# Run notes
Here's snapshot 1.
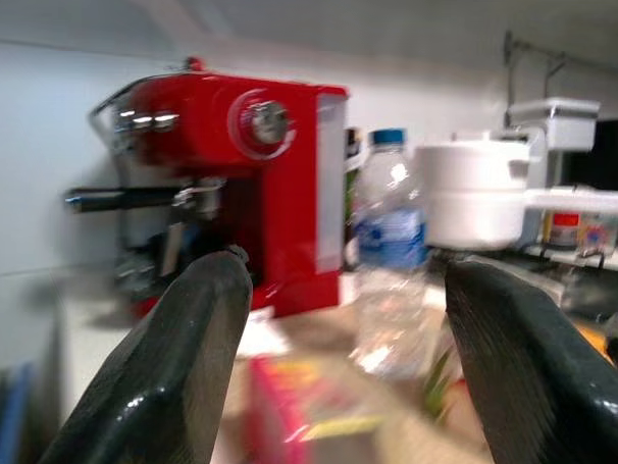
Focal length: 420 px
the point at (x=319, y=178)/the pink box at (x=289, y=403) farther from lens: The point at (x=319, y=178)
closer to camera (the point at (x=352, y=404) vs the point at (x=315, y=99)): The point at (x=352, y=404)
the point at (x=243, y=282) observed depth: 9cm
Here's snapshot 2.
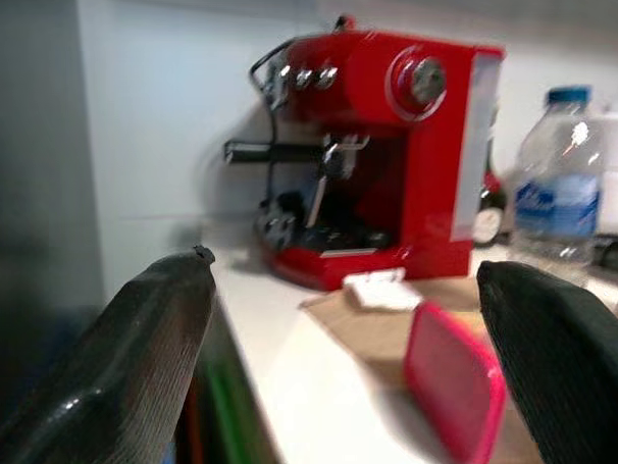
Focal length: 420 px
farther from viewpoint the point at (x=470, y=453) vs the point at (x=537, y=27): The point at (x=537, y=27)
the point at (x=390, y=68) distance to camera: 43cm
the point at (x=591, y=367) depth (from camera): 6cm
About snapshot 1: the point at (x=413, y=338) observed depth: 37cm
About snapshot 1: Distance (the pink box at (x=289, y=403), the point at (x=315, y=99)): 37cm
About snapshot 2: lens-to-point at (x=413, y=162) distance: 48cm
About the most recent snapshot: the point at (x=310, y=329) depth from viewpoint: 39cm
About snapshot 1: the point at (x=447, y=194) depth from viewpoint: 68cm
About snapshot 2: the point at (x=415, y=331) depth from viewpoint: 28cm
